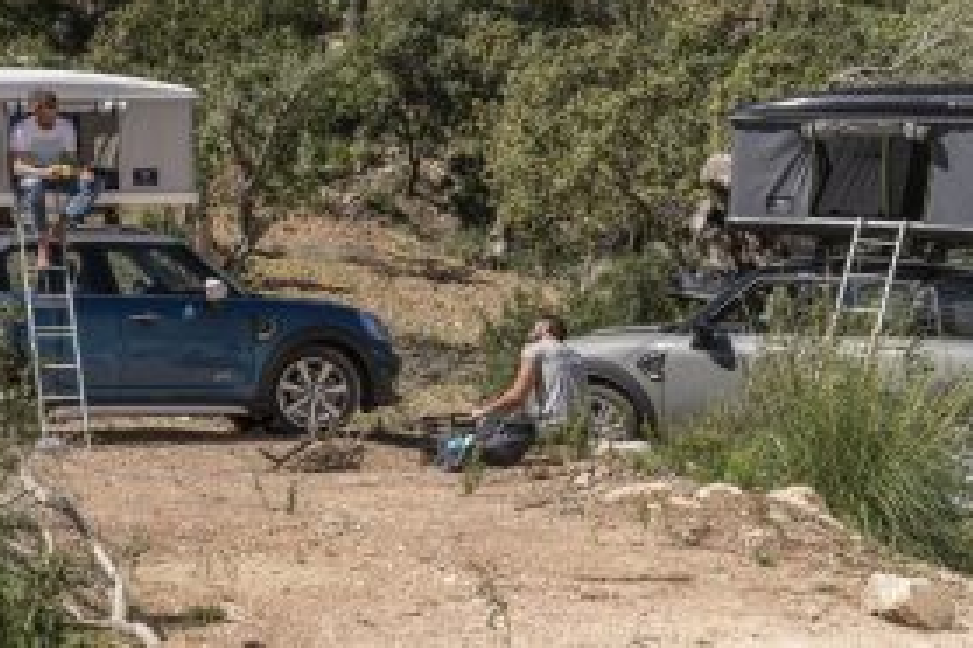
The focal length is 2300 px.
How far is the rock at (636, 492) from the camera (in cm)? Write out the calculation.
Opposite edges: (601, 498), (672, 488)
Physical span ≈ 38.8 cm
Apparent span = √((672 - 601)² + (498 - 488)²) = 72 px
Distance from the camera = focal length × physical span / apparent span = 2300 × 38.8 / 72 = 1239.4 cm
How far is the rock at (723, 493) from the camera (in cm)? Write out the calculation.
Opposite edges: (694, 494), (744, 492)
Physical span ≈ 26.4 cm
Apparent span = √((744 - 694)² + (494 - 492)²) = 50 px
Distance from the camera = focal length × physical span / apparent span = 2300 × 26.4 / 50 = 1214.4 cm
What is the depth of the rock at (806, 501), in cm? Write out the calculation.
Opposite edges: (766, 497), (830, 509)
Physical span ≈ 33.6 cm
Apparent span = √((830 - 766)² + (509 - 497)²) = 65 px
Distance from the camera = focal length × physical span / apparent span = 2300 × 33.6 / 65 = 1188.9 cm
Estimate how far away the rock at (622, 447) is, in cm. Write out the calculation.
Opposite edges: (595, 447), (652, 446)
Physical span ≈ 33.7 cm
Apparent span = √((652 - 595)² + (447 - 446)²) = 57 px
Distance from the camera = focal length × physical span / apparent span = 2300 × 33.7 / 57 = 1359.8 cm
